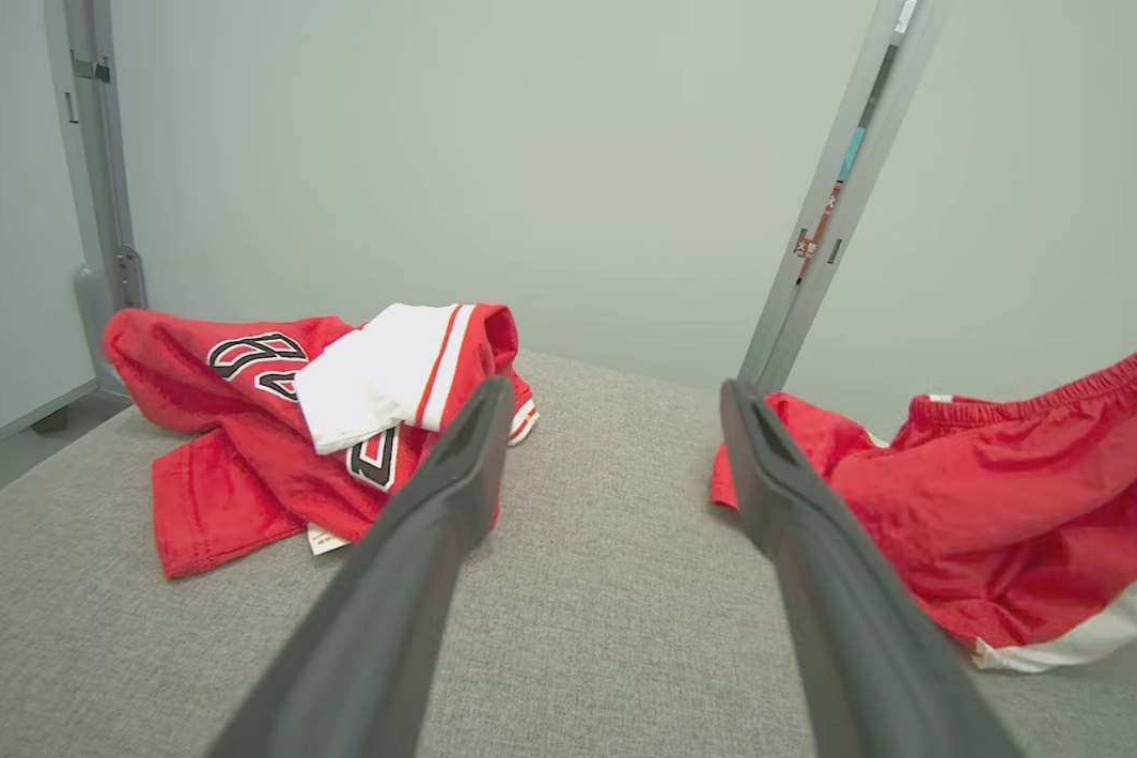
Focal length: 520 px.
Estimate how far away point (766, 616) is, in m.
0.268
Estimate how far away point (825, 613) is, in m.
0.064
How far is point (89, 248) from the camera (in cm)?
67.9
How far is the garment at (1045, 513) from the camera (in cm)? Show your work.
Physical span ~ 14.6 cm
Endpoints: (1026, 401), (1071, 663)
Apparent span = sqrt((1071 - 1026)**2 + (663 - 401)**2) = 266 px
Distance = focal length * physical span / apparent span = 520 * 14.6 / 266 = 28.5 cm
